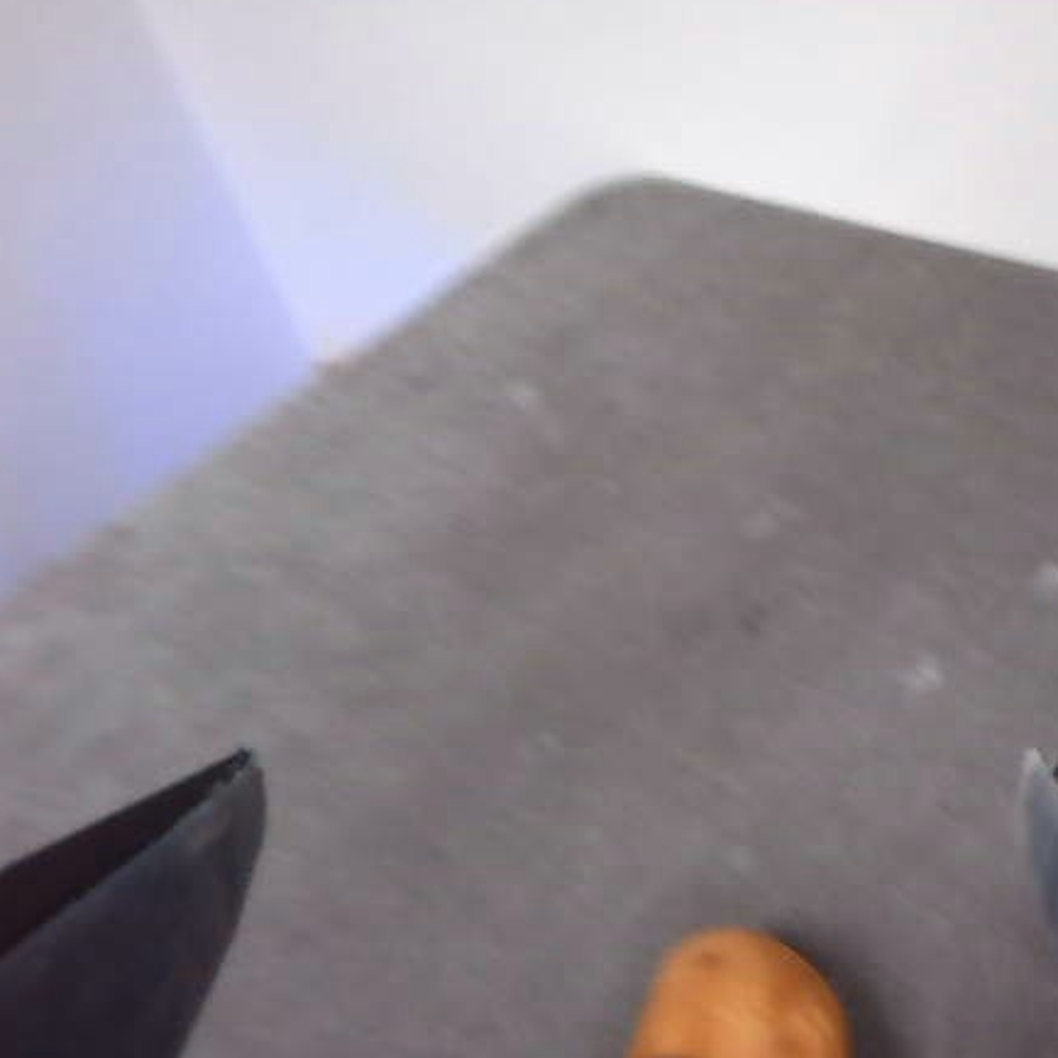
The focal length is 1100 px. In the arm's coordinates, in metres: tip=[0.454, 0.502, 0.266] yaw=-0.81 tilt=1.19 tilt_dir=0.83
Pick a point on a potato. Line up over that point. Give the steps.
Potato: pixel (746, 1025)
Where the gripper would land: below the image
Offset right in the image ~ -0.005 m
Offset up in the image ~ 0.053 m
Image right, in the arm's axes = (cos(yaw), sin(yaw)) = (cos(-0.81), sin(-0.81)) = (0.689, -0.724)
Image up, in the arm's axes = (-sin(yaw), cos(yaw)) = (0.724, 0.689)
Move = offset right * image right + offset up * image up = -0.005 * (0.689, -0.724) + 0.053 * (0.724, 0.689) = (0.035, 0.040) m
Goal = tip + move = (0.454, 0.502) + (0.035, 0.040) = (0.489, 0.542) m
Length of the move = sqrt(0.035**2 + 0.040**2) = 0.053 m
Lined up already (within 0.02 m)? 0.053 >= 0.02, so no
